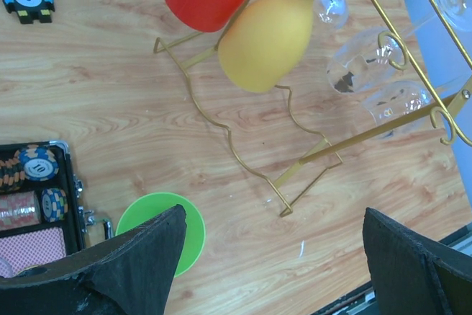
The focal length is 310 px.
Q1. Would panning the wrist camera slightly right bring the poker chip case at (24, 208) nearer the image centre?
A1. No

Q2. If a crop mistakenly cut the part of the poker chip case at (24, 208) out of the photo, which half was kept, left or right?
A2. Right

